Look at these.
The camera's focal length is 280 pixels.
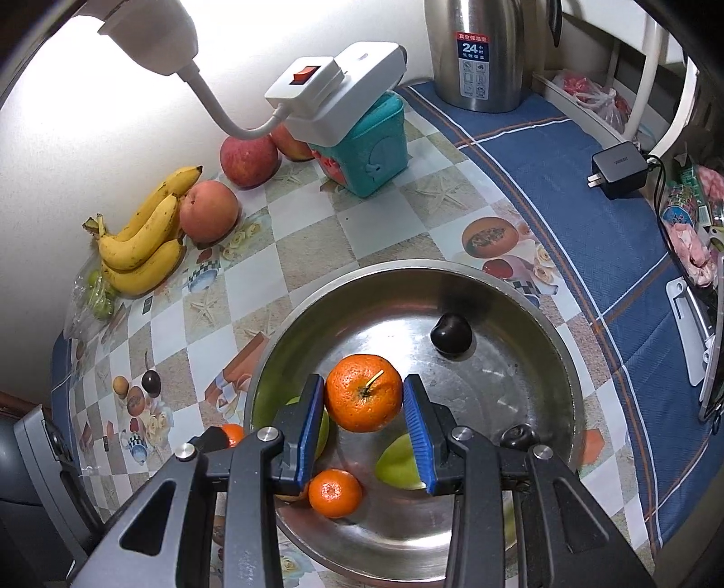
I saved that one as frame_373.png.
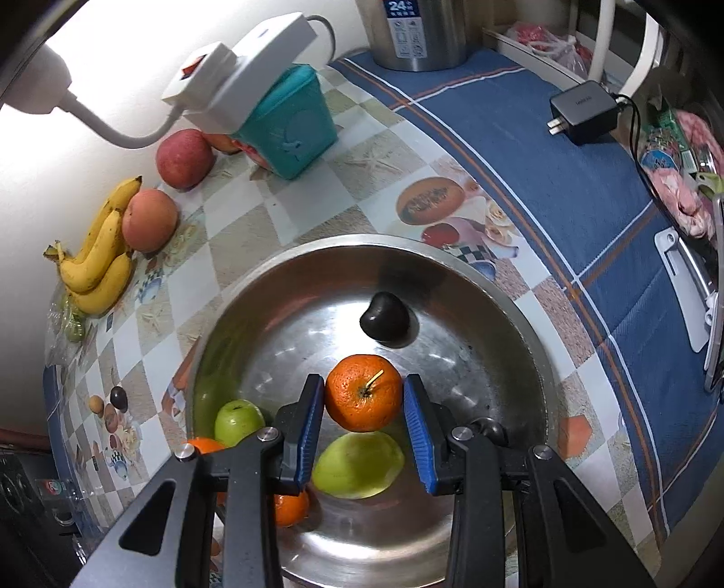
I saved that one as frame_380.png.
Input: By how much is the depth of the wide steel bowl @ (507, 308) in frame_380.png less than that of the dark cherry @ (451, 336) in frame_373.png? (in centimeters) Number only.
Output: 4.9
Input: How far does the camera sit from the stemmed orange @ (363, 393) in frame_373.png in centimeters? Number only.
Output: 11.0
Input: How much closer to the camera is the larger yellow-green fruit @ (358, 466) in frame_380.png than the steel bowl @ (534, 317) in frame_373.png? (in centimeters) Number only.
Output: 3.0
